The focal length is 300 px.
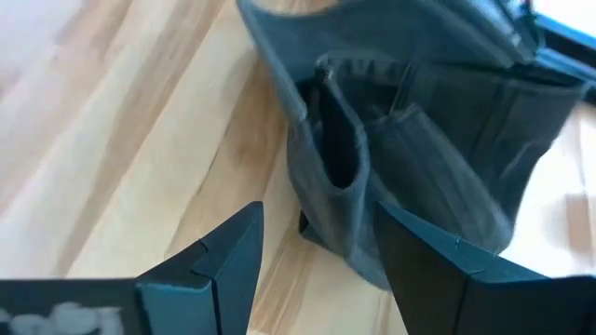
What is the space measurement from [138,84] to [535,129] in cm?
26.4

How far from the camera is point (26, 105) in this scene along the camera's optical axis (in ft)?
0.62

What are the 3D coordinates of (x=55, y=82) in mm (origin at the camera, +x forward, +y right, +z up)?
(199, -159, 57)

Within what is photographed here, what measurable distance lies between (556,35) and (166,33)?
1.219 ft

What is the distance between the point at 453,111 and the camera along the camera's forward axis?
0.669ft

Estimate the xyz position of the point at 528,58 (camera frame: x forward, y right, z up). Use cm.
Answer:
(18.7, 14.6, 6.9)

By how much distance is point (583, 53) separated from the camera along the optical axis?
30.7cm

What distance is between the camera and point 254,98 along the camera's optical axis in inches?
8.92

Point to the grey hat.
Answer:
(340, 177)

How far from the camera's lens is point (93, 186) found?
0.599ft

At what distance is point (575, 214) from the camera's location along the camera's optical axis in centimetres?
25.3

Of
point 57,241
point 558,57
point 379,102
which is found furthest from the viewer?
point 558,57

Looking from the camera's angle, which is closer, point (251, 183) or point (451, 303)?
point (451, 303)

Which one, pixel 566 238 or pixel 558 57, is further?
pixel 558 57

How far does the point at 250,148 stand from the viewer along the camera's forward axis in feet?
0.70

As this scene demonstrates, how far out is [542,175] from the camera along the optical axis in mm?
261

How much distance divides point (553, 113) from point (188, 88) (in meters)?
0.24
